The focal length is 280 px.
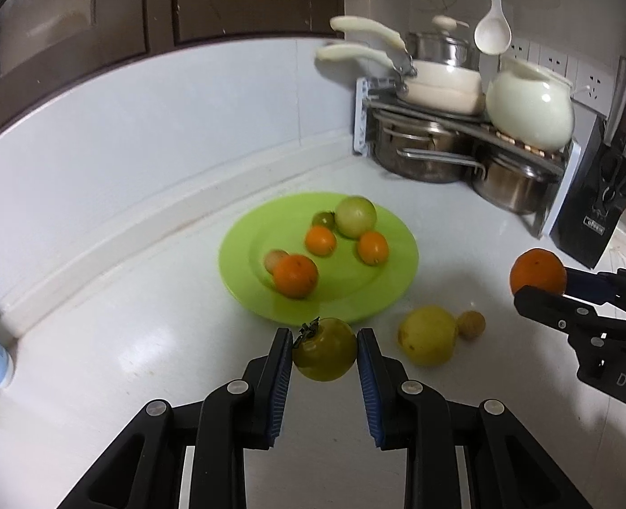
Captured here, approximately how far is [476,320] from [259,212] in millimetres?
287

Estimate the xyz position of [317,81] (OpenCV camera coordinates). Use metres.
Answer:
(0.005, -0.310, 0.421)

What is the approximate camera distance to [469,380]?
19.2 centimetres

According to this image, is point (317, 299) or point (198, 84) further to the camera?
point (198, 84)

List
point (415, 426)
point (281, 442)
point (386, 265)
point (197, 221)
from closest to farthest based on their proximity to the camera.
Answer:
point (415, 426) → point (281, 442) → point (386, 265) → point (197, 221)

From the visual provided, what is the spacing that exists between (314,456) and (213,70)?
445 millimetres

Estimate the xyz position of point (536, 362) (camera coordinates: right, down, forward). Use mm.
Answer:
(222, 105, 191)

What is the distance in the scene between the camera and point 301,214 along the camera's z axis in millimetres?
371

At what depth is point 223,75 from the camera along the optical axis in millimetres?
313

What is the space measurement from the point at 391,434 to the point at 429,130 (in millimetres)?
442

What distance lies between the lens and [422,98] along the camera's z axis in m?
0.387

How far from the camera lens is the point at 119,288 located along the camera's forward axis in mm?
289

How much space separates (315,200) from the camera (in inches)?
15.03

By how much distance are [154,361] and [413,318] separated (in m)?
0.238

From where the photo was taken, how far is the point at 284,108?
1.351 feet

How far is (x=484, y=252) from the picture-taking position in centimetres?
31.5

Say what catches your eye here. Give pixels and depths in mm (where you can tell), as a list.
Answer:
- metal rack (462,113): 374 mm
- green plate (247,248): 314 mm
- large green tomato (355,217): 309 mm
- black knife block (597,212)
- yellow lemon (427,335): 187 mm
- small brown fruit (471,324): 213 mm

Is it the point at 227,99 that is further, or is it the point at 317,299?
the point at 227,99
